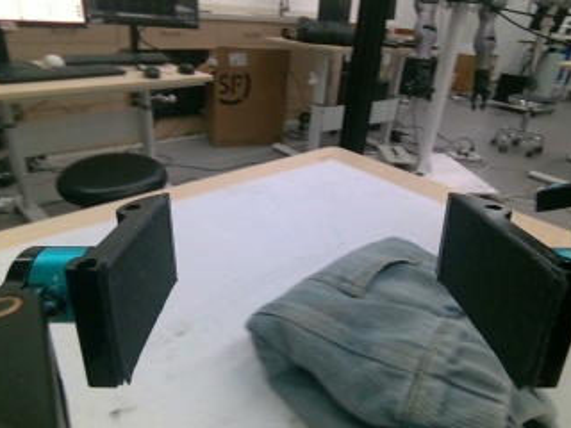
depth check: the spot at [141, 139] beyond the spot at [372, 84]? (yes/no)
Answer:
Yes
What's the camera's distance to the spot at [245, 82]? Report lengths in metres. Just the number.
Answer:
2.58
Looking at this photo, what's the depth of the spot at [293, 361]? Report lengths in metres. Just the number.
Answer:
0.26
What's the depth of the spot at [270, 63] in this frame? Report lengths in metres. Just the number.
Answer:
2.59
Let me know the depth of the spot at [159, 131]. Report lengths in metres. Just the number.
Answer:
2.69
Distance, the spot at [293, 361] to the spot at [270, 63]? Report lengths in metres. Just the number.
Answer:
2.58
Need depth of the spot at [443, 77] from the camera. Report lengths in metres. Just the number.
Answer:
2.07
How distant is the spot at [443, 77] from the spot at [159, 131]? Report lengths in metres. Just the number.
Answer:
1.83
